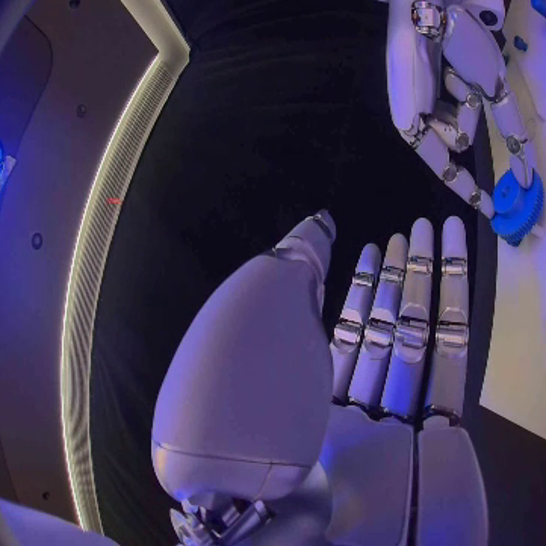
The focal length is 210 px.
If you measured from the camera, would point x=194, y=165 or point x=335, y=194 be closer? Format: JSON
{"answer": "point x=335, y=194"}
Could you tell me how far apart point x=390, y=156 and point x=419, y=200 really are (cm)? Format: JSON
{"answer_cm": 17.0}
If I'm looking through this camera, how far away is point x=132, y=162 (cm)? Format: JSON
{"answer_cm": 107.8}
